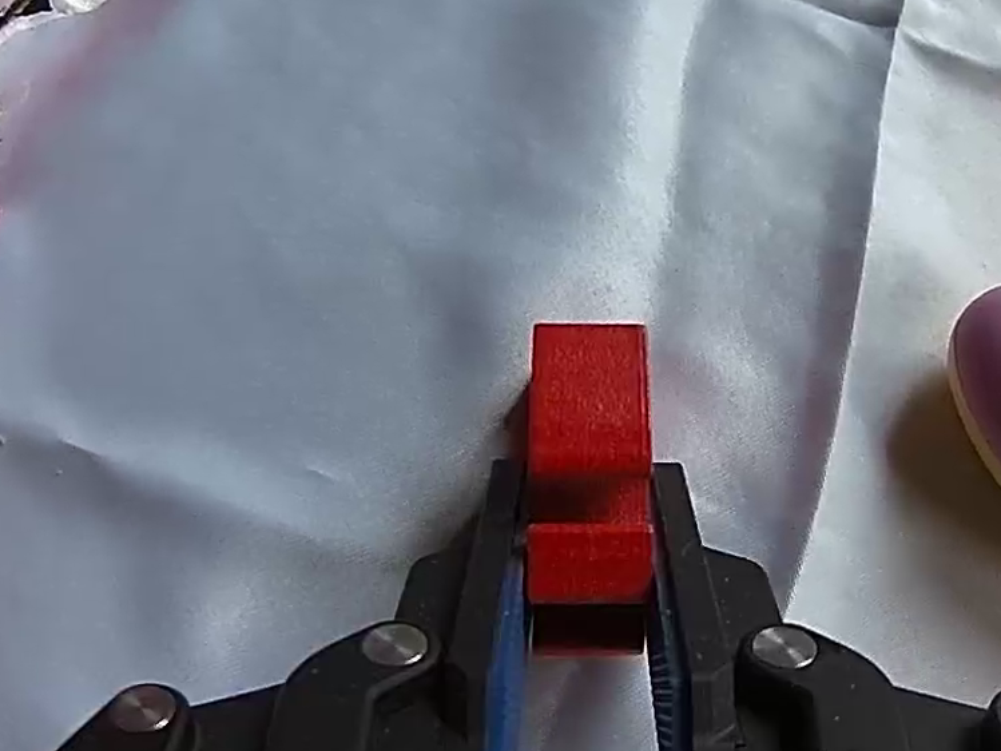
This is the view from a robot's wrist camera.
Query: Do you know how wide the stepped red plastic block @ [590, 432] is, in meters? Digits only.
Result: 0.016
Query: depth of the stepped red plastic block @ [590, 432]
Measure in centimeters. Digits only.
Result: 10.3
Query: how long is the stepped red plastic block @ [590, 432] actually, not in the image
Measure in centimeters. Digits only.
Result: 3.7
